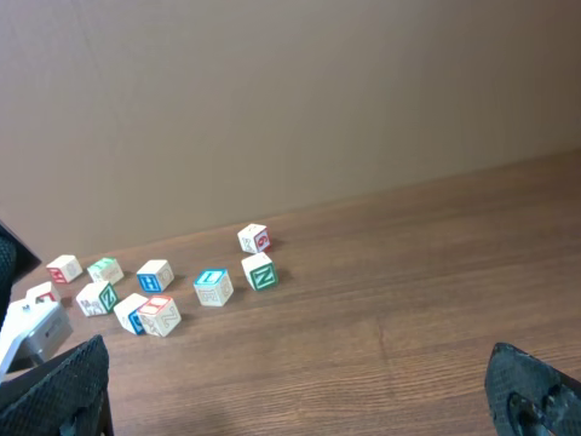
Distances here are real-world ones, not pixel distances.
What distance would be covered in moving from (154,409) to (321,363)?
0.146m

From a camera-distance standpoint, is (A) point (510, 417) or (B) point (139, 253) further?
(B) point (139, 253)

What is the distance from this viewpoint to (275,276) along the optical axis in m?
0.463

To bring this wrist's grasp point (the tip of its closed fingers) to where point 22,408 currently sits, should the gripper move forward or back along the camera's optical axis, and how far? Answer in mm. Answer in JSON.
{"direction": "back", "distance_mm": 28}

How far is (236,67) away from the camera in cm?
55.6

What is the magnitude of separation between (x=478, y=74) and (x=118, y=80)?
0.522m

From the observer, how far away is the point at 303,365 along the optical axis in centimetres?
34.0

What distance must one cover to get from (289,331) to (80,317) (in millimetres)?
282

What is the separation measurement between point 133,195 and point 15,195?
0.614ft

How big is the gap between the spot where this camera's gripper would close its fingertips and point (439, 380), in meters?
0.246

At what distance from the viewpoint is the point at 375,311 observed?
380mm

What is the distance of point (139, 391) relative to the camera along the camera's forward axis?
0.354 m

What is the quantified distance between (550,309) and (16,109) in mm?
709

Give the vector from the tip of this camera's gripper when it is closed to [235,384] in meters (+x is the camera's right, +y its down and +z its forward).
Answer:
(-0.049, 0.108, 0.243)

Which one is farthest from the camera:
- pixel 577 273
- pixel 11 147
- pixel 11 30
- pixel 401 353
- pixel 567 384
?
pixel 11 147

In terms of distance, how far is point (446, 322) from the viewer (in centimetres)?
34.7

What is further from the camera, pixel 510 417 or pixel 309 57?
pixel 309 57

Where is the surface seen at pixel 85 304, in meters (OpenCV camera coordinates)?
(-0.250, 0.105, 0.480)

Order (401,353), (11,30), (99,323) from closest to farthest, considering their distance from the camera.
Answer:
(401,353)
(99,323)
(11,30)

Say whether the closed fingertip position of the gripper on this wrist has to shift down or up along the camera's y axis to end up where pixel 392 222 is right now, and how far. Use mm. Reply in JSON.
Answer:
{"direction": "up", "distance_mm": 29}

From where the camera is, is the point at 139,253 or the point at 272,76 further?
the point at 139,253

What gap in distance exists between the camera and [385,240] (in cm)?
49.5

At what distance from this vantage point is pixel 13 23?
0.527m

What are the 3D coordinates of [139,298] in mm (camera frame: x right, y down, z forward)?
(-168, 90, 441)

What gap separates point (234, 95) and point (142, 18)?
0.506ft

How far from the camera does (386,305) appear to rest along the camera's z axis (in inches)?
15.10

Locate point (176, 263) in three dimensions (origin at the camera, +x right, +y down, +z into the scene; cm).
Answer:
(-16.3, 6.5, 56.5)
